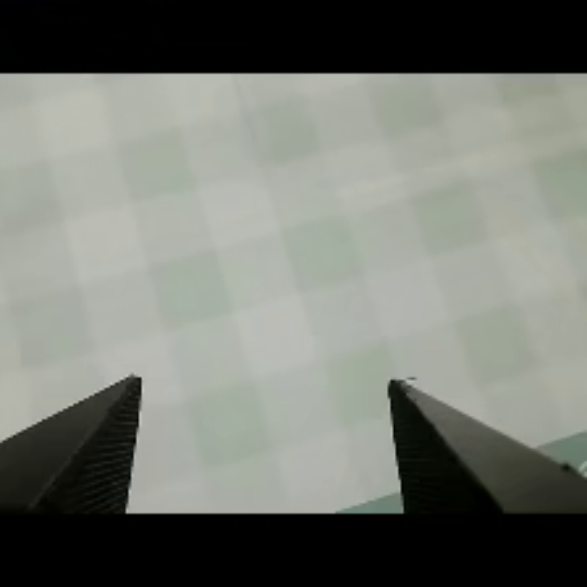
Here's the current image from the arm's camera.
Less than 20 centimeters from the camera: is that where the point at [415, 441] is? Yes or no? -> yes
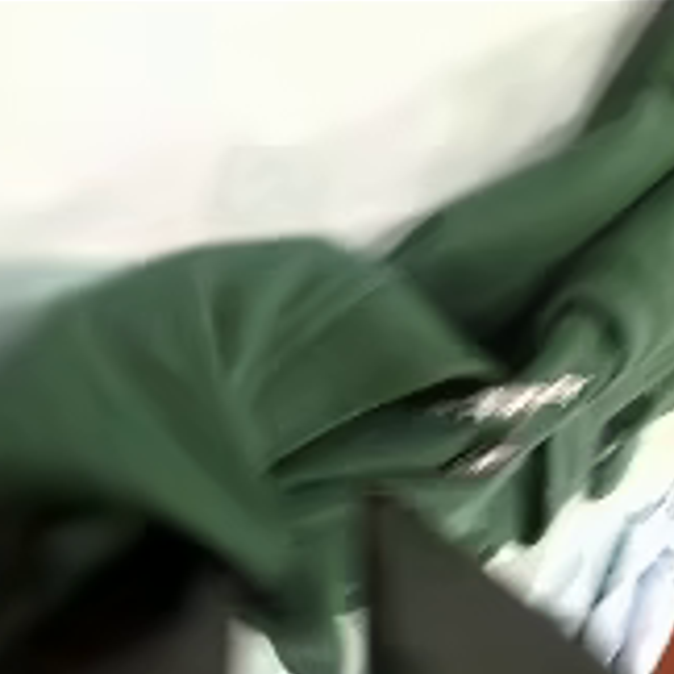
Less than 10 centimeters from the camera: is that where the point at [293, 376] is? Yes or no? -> no
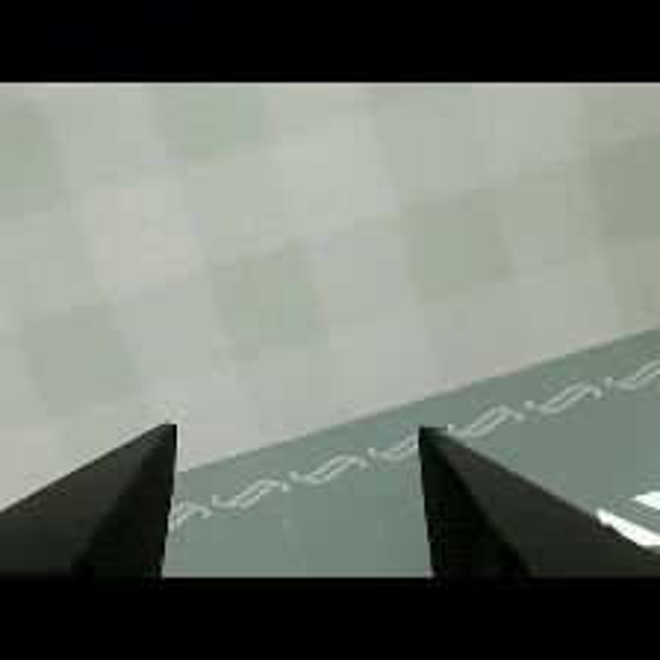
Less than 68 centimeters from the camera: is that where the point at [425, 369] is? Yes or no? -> yes
